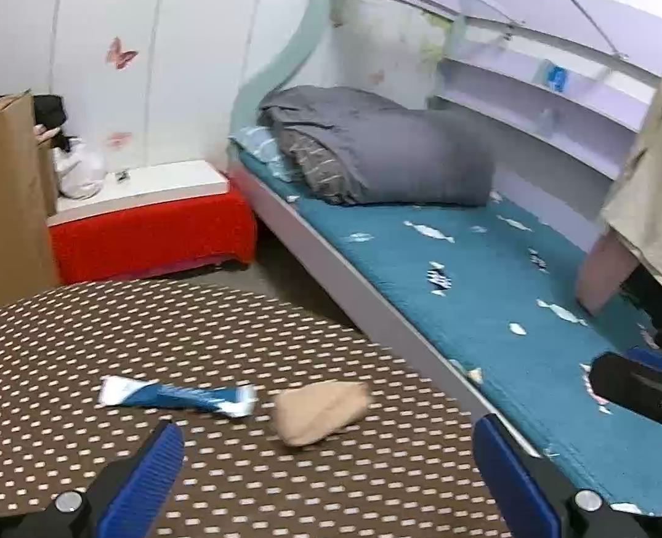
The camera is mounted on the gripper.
Need depth of the point at (215, 229) from the camera.
Depth: 1.39 m.
Need depth of the point at (226, 145) from the camera.
Depth: 1.59 m.
Need depth of the point at (454, 229) from the camera.
Depth: 1.30 m.
Need depth of the point at (113, 525) from the camera.
Depth: 0.06 m.
